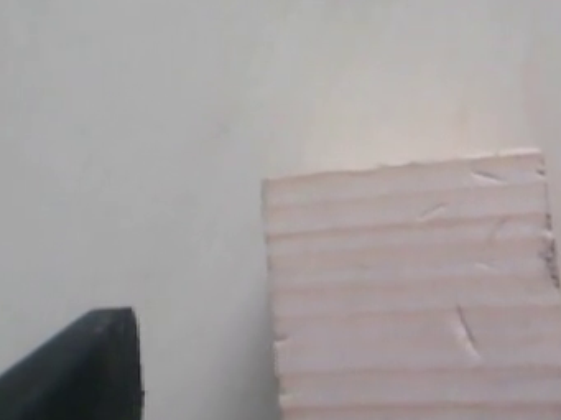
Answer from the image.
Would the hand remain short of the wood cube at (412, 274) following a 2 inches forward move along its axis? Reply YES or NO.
NO
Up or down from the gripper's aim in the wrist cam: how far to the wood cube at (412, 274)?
up: 0.2 inches
